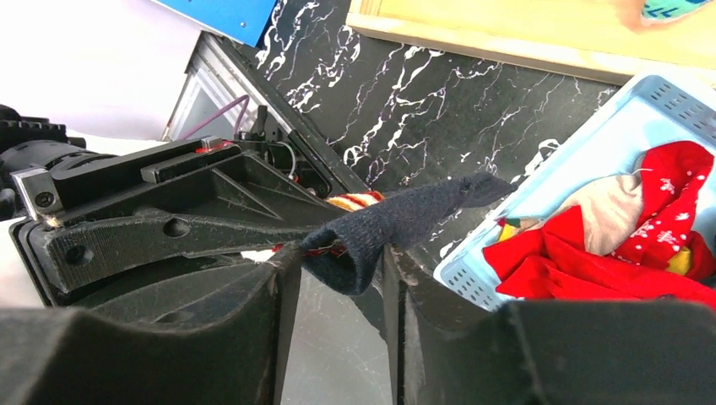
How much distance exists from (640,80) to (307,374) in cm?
63.6

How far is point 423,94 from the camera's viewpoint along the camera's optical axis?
0.492 meters

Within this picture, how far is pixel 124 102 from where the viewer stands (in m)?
0.692

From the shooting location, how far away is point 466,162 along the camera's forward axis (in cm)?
47.3

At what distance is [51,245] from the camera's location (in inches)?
4.86

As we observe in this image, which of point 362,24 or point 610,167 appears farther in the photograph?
point 362,24

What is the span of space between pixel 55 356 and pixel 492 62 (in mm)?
490

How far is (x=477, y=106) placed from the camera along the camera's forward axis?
1.502 feet

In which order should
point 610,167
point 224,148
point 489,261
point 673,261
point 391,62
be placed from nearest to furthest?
point 224,148 → point 673,261 → point 610,167 → point 489,261 → point 391,62

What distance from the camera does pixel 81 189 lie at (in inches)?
5.82

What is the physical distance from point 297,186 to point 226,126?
0.580 m

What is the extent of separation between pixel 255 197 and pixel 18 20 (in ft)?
1.957

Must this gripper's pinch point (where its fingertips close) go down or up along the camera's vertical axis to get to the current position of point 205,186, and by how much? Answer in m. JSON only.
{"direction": "up", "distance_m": 0.027}

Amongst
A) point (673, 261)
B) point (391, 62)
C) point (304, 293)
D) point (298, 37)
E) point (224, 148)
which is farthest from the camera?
point (304, 293)

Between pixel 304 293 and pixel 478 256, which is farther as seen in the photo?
pixel 304 293

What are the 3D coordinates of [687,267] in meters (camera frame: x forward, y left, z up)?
(0.340, -0.309, -0.057)

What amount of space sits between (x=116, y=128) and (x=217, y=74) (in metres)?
0.231

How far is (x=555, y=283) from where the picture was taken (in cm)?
35.7

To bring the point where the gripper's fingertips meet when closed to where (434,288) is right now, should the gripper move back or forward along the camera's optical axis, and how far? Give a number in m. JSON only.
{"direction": "back", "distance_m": 0.058}

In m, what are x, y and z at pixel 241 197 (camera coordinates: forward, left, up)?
(0.177, 0.057, 0.004)

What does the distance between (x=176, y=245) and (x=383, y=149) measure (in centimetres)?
41.2

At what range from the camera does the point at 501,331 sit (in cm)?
3.7

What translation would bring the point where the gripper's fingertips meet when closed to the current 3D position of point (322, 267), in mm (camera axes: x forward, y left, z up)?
(11, 8, -9)

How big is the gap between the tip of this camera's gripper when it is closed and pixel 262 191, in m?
0.063

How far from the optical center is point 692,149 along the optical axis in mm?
342

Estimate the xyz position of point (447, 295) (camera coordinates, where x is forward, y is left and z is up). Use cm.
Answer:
(8.7, -2.1, -2.1)

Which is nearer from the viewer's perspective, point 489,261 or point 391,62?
point 489,261
